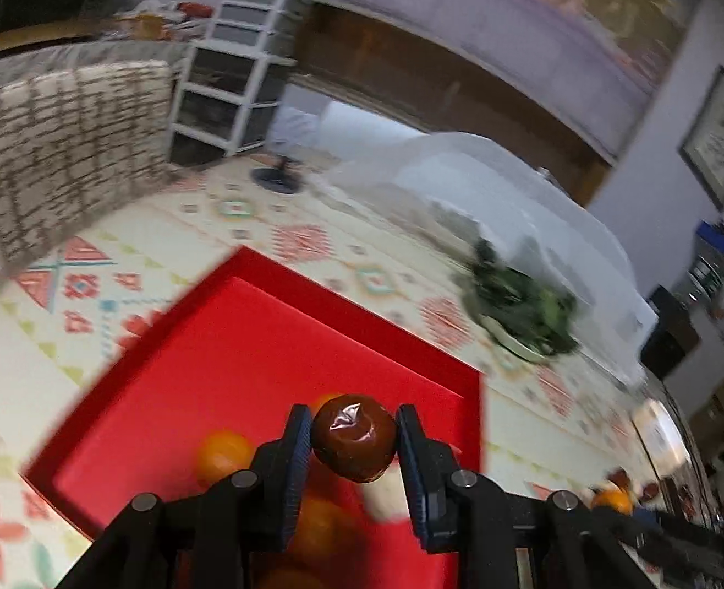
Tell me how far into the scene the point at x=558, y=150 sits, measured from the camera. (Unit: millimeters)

~1283 mm.

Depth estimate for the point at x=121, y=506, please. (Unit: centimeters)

~11.3 cm.

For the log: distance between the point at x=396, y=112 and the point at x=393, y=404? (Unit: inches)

~57.4 in.

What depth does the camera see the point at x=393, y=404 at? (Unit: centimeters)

~25.0 cm.

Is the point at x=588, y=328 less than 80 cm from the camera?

Yes.

